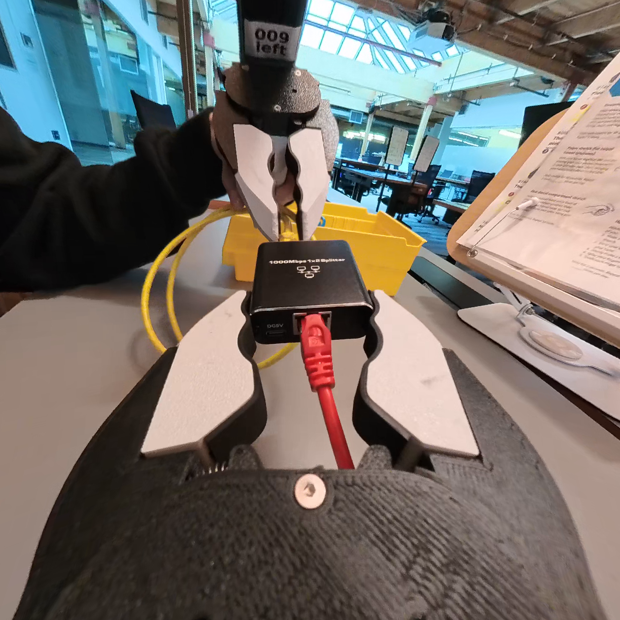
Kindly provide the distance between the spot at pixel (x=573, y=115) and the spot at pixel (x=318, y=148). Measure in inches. About 14.8 inches, straight-line.
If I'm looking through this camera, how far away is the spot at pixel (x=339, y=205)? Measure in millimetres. The camera is 541 millimetres from the spot at pixel (x=339, y=205).
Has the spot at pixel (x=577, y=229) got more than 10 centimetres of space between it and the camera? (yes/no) Yes.
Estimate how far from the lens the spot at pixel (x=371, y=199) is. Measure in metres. Somewhere near 4.670 metres.
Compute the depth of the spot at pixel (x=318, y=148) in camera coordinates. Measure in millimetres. Around 194 millimetres.
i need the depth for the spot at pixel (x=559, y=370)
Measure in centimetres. Roughly 32.9 centimetres from the viewpoint.
